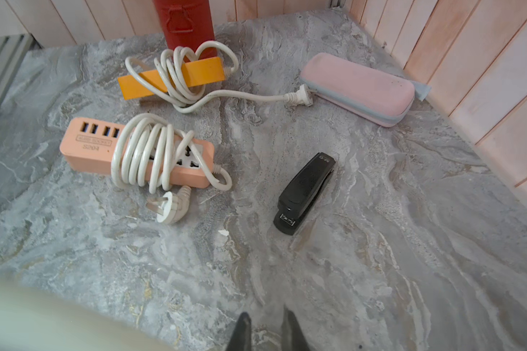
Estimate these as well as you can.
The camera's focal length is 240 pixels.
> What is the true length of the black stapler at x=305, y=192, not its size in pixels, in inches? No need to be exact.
4 in.
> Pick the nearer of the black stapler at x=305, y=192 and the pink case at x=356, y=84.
The black stapler.
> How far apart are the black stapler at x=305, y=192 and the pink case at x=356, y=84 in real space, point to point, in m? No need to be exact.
0.21 m.
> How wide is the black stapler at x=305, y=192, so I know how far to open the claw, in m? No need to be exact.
0.03 m.
